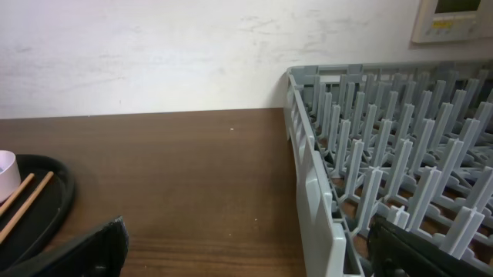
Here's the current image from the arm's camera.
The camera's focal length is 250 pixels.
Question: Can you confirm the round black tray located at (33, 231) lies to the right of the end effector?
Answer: No.

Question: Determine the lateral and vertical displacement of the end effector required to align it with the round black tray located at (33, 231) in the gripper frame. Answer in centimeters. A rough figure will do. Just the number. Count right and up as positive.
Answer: (-27, -17)

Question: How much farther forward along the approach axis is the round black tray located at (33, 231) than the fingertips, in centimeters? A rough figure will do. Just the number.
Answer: 16

